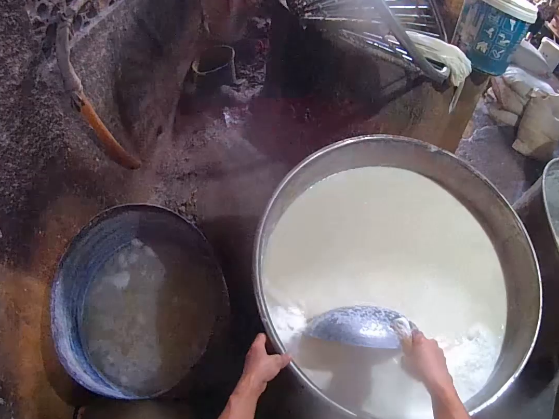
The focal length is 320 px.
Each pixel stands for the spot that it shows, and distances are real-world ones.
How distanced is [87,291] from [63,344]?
0.852ft

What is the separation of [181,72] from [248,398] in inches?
73.12

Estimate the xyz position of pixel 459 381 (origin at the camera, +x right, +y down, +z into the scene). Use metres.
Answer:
(0.435, 0.422, 0.611)

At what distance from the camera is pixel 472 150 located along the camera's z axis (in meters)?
1.981

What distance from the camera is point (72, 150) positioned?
97.3 cm

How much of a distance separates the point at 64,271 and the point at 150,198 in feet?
2.617

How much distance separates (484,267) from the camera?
31.01 inches

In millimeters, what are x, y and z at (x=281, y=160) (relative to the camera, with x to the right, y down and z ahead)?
(10, -266, 1727)

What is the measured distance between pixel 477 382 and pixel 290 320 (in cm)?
51.3

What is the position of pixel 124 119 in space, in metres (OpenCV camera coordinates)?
(-0.729, -0.427, 1.337)

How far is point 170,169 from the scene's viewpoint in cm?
171.2

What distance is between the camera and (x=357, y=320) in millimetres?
611

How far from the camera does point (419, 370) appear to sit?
1.525ft

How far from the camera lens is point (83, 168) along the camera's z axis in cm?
106.2

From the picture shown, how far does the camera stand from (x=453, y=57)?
961 mm

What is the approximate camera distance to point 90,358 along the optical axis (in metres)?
0.839

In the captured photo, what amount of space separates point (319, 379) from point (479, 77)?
129.5 centimetres
